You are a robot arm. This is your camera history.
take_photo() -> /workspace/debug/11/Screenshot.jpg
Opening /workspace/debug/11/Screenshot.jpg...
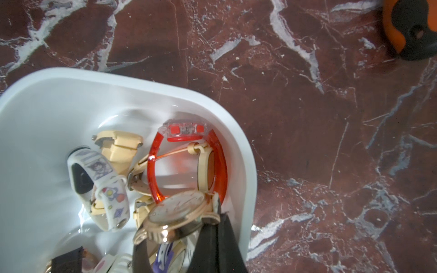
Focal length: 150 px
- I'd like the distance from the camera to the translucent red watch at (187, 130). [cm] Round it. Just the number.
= 12
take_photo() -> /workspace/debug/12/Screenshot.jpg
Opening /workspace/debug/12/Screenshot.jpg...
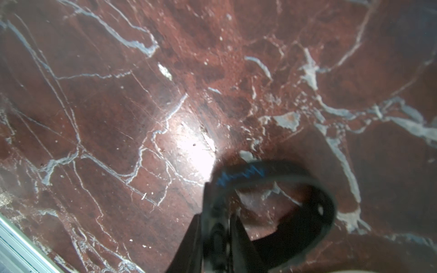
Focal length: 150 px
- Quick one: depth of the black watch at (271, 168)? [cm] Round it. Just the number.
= 10
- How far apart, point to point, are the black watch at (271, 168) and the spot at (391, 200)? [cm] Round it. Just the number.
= 7
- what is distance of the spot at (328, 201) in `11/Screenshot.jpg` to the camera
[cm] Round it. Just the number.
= 14
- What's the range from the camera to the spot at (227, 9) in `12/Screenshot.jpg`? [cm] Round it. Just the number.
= 8
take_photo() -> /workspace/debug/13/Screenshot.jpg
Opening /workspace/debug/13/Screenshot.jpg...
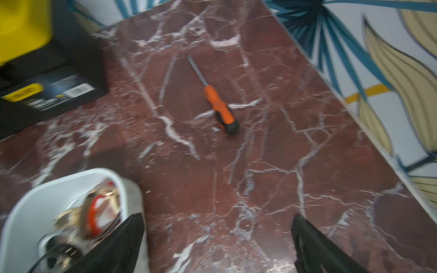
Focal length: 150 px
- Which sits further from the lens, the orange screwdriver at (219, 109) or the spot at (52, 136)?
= spot at (52, 136)
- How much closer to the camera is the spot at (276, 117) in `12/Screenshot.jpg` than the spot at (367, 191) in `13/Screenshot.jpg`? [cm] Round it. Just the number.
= 14
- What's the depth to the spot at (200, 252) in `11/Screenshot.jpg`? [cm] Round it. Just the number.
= 7
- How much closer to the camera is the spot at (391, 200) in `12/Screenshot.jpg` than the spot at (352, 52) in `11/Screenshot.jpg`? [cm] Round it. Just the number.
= 6
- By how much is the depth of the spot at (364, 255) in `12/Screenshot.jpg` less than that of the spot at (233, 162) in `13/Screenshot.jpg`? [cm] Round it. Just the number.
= 16
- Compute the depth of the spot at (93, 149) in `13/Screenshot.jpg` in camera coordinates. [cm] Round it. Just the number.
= 29
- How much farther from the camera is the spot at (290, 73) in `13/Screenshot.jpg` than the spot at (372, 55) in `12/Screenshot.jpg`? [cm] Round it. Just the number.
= 23
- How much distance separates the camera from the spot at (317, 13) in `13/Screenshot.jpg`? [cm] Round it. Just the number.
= 30
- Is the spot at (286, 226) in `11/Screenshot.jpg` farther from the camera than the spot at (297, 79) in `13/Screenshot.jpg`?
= no
